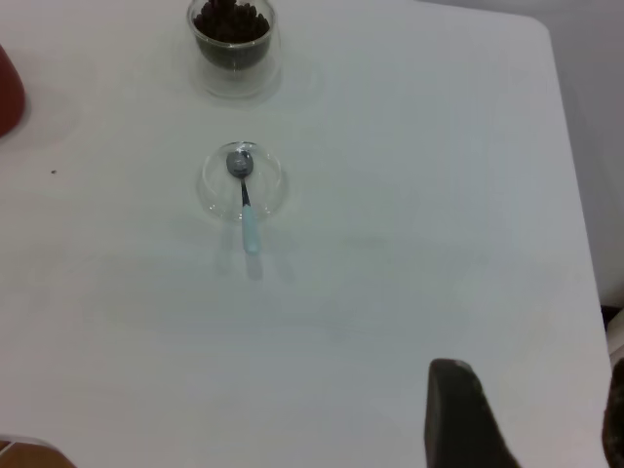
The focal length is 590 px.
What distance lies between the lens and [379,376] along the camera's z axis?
47.5 centimetres

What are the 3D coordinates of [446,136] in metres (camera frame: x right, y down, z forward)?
(0.143, -0.106, 0.614)

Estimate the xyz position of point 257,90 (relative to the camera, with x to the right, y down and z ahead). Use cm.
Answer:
(-5.2, -15.7, 62.5)

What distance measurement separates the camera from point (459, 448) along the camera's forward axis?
8.9 centimetres

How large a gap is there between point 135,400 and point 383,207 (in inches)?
10.88

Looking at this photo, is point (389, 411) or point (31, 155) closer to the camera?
point (389, 411)

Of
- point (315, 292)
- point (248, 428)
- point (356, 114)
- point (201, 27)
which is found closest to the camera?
point (248, 428)

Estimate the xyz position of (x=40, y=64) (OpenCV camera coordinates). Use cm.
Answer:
(-27.2, -17.9, 61.2)

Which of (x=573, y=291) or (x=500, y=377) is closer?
(x=500, y=377)

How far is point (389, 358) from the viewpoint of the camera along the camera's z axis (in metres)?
0.484

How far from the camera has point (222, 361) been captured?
47.0cm

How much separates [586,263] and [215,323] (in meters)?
0.340

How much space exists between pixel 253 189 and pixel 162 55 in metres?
0.198

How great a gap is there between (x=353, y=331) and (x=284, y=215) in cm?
12.6

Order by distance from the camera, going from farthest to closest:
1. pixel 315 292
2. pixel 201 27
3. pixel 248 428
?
pixel 201 27 > pixel 315 292 > pixel 248 428

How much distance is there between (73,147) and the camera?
1.845ft

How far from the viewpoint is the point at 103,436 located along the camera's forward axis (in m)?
0.433

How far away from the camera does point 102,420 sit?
43.9 centimetres

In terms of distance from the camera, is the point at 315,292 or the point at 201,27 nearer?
the point at 315,292

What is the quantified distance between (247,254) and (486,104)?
0.316 metres

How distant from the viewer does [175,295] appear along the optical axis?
49.5cm

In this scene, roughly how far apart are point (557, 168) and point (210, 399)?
409 mm

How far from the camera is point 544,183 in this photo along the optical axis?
0.593 m
